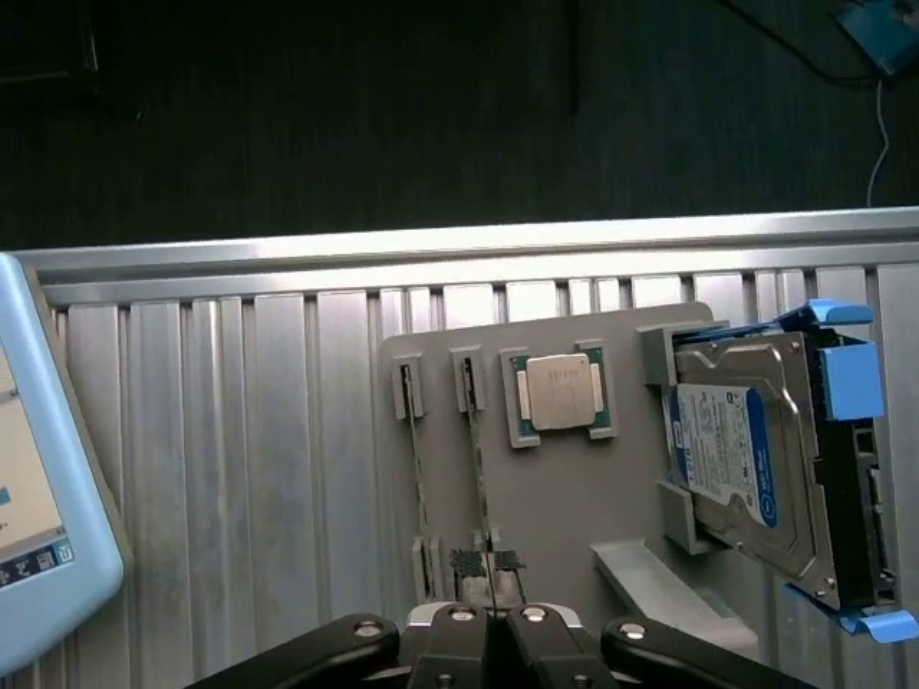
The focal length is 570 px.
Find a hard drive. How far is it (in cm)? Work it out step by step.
Position in the image: (780, 480)
Opposite edges: (757, 335), (789, 580)
Span in pixels = sqrt((789 - 757)^2 + (580 - 335)^2) = 247 px
Physical span: about 9.9 cm
Depth = focal length * physical span / span in pixels = 570 * 9.9 / 247 = 22.8 cm
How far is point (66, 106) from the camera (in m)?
1.214
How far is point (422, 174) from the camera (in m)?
1.212
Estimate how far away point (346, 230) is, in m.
1.202
